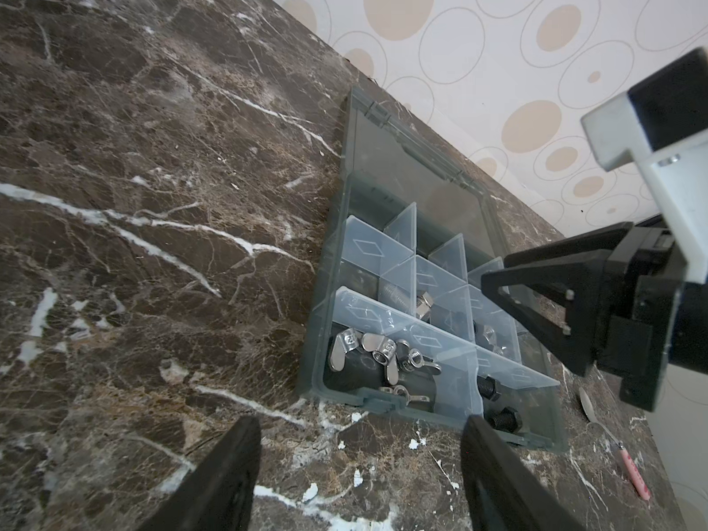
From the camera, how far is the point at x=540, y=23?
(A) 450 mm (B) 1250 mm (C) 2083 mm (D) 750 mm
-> (A)
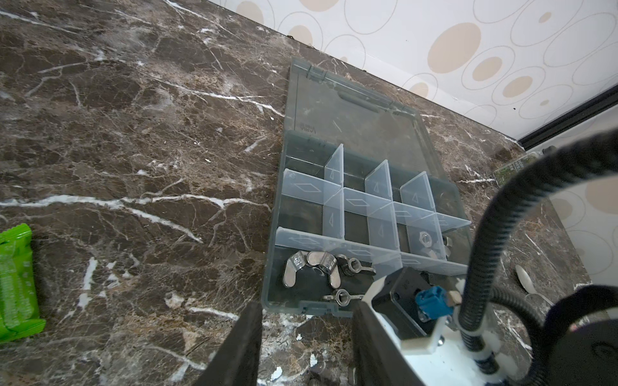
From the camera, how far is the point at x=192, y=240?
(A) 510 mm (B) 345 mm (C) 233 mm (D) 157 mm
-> (C)
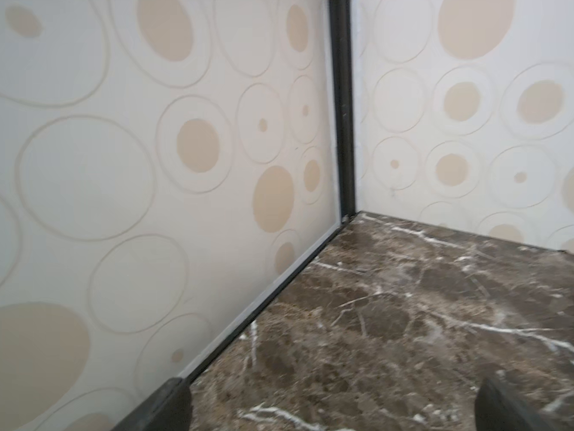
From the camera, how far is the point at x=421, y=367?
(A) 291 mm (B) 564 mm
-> (A)
